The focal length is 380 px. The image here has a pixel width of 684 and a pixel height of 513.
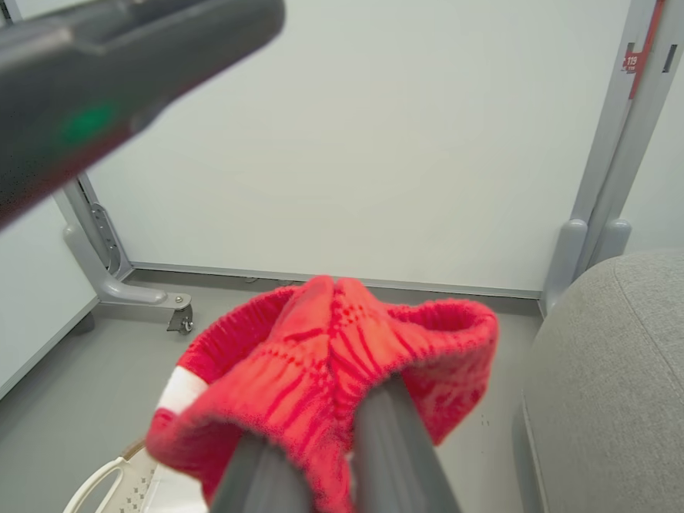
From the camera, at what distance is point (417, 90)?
574 mm

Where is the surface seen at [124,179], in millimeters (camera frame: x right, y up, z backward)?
(-452, 161, -758)

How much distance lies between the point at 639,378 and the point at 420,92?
45.2 cm

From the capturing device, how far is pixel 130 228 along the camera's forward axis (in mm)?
831

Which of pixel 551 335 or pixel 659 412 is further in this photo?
pixel 551 335

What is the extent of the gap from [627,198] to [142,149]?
2.790 feet

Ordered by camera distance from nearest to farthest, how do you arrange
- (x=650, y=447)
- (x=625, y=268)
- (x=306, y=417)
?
(x=306, y=417) < (x=650, y=447) < (x=625, y=268)

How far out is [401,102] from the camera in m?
0.59

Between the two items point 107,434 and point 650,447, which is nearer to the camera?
point 650,447

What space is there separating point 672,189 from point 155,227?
94.5cm

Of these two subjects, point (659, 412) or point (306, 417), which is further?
point (659, 412)

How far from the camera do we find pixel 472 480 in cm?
52.9

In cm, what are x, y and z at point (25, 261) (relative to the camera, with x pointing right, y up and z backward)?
(-55.3, -0.9, -61.9)

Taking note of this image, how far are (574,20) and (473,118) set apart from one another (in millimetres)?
166

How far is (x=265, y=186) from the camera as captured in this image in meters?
0.71

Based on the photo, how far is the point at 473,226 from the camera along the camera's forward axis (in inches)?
26.71

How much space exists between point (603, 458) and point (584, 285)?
18.1 centimetres

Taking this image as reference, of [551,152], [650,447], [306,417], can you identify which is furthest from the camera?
[551,152]

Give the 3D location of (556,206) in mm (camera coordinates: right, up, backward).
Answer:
(350, 81, -635)

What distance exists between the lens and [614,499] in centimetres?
27.8

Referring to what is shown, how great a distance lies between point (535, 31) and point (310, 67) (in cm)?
31.3

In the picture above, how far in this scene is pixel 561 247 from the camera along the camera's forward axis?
2.171ft

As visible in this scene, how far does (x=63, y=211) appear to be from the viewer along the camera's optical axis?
687 mm
